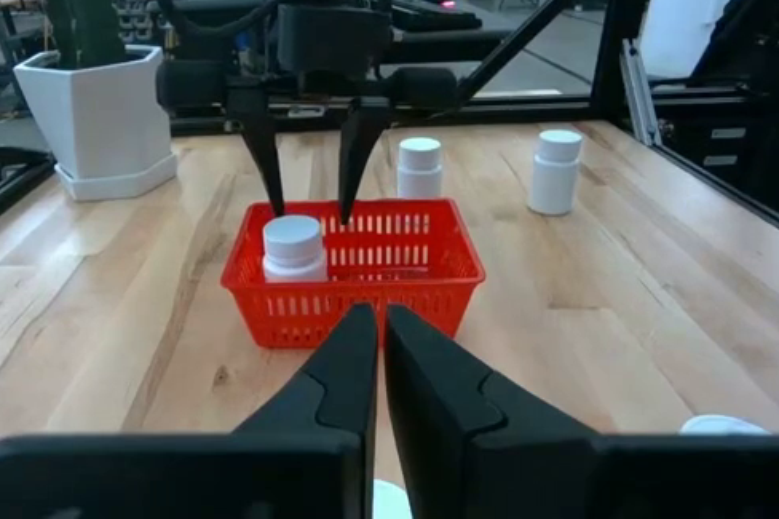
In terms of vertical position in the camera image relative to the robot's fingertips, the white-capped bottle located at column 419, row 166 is further up.
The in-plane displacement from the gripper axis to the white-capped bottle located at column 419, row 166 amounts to 6.3 cm to the right and 4.2 cm down.
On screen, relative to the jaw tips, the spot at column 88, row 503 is lower.
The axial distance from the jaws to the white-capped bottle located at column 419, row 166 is 35.0 cm.
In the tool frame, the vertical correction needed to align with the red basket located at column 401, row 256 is 9.5 cm down.
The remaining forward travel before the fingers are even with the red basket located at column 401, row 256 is 27.5 cm.
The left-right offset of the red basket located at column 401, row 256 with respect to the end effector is 4.1 cm to the right.
